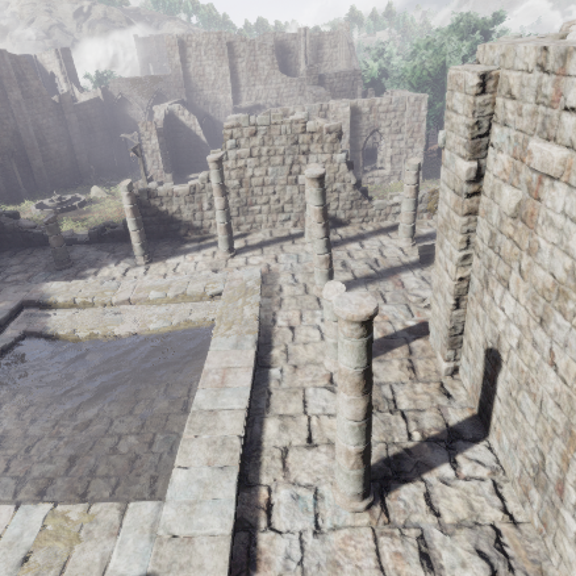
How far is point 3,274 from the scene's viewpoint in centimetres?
1688

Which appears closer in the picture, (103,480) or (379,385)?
(103,480)

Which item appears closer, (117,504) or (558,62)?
(558,62)

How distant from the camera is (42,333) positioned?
43.4 feet

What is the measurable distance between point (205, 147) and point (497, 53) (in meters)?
34.3

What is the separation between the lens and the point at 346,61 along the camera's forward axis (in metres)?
48.0

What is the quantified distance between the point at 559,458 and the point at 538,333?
1769 millimetres

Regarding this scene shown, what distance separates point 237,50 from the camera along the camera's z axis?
4292cm

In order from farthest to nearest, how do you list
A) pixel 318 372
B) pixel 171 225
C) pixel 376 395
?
pixel 171 225 > pixel 318 372 > pixel 376 395

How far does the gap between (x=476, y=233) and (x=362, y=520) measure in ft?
18.4

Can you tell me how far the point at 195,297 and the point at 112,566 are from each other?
848 centimetres

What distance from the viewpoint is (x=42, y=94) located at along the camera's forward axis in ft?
124

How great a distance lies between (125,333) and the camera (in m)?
13.0

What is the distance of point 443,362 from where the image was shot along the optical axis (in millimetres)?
10112

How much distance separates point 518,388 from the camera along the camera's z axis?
23.9 ft

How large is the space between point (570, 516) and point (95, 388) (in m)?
10.0

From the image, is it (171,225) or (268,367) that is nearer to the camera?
(268,367)

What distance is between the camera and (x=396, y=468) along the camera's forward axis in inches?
321

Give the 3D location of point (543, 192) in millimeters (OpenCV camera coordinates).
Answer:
(3609, -1367, 6135)

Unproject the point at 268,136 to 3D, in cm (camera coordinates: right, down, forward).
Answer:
(-82, -625, 1698)

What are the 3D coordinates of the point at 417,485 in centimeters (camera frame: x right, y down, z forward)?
(230, 354, 785)

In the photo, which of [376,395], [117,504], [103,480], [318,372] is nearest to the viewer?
[117,504]

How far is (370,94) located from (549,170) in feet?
113
